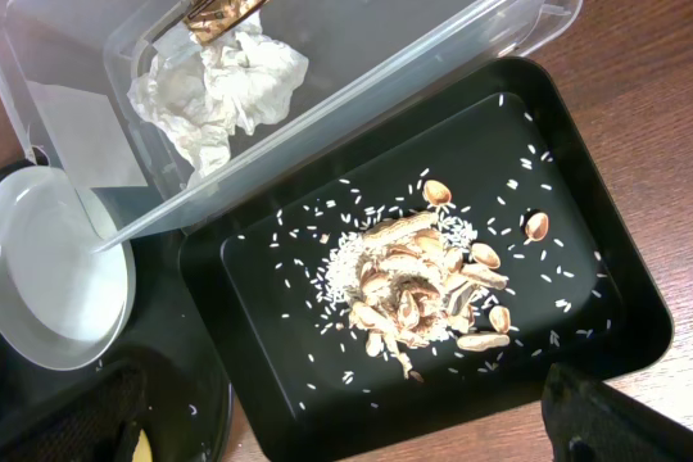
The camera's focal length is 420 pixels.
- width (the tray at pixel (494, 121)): 27.8 cm
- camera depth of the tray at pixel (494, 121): 27.1 cm
